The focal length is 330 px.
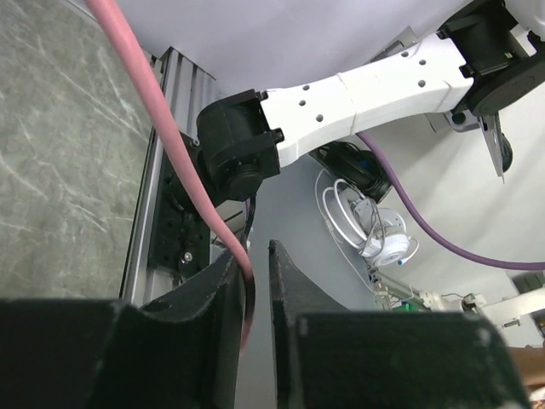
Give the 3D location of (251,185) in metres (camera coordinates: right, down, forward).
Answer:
(-0.019, -0.021, 0.322)

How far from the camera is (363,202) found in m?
0.763

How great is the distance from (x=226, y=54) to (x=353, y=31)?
8.71 inches

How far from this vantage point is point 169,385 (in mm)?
52

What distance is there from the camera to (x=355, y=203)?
2.467ft

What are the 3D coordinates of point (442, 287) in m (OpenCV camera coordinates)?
(0.965, 0.456, 1.868)

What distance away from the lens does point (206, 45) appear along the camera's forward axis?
55.4 centimetres

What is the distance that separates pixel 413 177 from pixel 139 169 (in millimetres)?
888

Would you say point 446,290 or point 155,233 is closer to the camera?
point 155,233

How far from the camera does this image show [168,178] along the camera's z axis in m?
0.383

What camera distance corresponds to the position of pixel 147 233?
34.1cm

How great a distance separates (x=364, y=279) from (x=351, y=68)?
0.412 metres

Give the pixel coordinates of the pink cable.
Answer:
[162,128]

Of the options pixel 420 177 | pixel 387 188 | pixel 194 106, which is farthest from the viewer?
pixel 420 177

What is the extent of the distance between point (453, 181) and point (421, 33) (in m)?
0.632

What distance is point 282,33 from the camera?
55.1cm

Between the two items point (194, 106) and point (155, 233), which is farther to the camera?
point (194, 106)

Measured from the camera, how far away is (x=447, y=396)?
2.8cm
